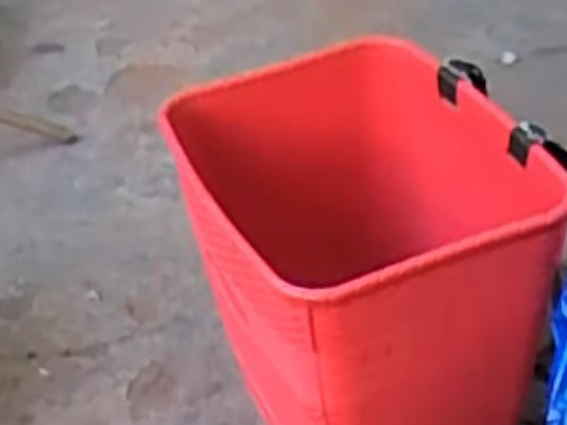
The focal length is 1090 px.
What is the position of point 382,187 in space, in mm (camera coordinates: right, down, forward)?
(97, -23, 1070)

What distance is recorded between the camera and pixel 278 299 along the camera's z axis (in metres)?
0.832

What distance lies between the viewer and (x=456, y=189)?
3.434ft

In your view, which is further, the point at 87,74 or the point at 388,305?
the point at 87,74

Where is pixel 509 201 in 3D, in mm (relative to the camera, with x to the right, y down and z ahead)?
(199, -10, 970)

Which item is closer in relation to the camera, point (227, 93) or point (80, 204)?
point (227, 93)

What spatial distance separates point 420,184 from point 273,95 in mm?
166

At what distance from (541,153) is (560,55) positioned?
3.089 feet

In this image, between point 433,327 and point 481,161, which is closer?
point 433,327

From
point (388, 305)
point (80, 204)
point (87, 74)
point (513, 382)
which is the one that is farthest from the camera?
point (87, 74)

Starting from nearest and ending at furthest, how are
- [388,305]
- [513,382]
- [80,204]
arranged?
[388,305]
[513,382]
[80,204]

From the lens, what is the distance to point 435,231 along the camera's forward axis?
105.7 centimetres

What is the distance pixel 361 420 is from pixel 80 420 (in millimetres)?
411

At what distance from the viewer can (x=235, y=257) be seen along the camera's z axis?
895 millimetres

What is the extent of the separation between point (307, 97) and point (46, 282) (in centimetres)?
52.3

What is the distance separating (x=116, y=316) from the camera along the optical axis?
1328mm

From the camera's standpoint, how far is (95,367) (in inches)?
49.66

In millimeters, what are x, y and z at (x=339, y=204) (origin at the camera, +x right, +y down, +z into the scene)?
(54, -7, 1061)

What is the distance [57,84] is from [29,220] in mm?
369

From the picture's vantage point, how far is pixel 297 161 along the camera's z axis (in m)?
1.058

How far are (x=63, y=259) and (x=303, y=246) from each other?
489mm

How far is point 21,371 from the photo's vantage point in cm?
127.9

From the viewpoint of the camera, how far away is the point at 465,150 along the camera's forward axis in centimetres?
104.4
